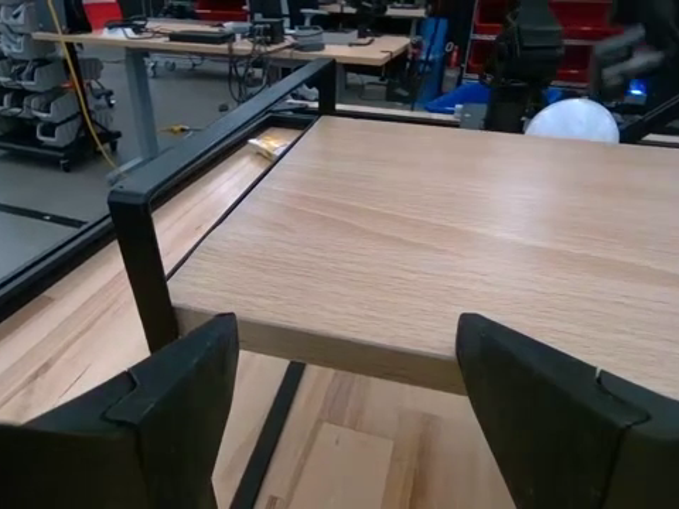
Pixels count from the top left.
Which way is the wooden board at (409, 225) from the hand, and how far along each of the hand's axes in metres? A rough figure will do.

right by 0.03 m; up by 0.01 m; forward by 0.07 m

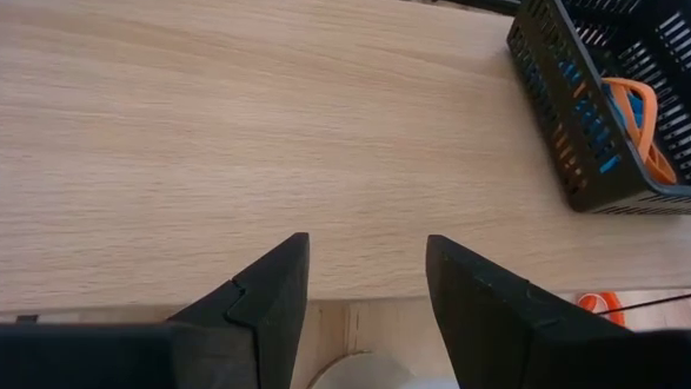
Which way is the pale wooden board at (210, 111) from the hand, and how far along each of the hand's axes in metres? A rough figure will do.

left by 0.07 m; up by 0.02 m; forward by 0.09 m

